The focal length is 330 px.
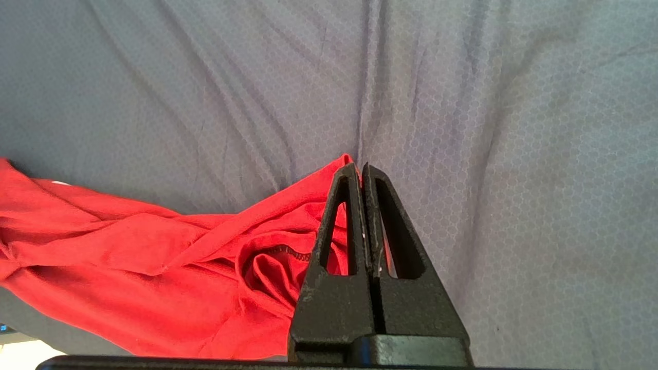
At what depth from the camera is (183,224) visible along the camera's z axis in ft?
1.061

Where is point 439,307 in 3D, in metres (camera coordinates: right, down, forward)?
(0.026, 0.029, 0.078)

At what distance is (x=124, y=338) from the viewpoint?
0.310 metres

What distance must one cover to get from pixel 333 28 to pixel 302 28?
3.6 cm

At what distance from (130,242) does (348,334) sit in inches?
12.85

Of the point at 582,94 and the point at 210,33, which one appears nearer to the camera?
the point at 582,94

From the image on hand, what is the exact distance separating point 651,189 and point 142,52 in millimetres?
532

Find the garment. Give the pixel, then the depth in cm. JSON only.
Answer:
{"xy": [129, 246], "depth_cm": 32.7}

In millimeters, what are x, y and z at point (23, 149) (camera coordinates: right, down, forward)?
(-379, -45, 414)

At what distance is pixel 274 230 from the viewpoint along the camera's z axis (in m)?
0.291

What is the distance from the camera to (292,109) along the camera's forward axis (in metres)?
0.353

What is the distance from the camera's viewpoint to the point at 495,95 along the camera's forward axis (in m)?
0.316

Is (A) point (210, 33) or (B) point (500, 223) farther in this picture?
(A) point (210, 33)

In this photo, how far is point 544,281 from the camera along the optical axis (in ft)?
0.894

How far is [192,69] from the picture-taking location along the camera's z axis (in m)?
0.382

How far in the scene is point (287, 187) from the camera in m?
0.340

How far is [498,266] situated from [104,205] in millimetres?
394
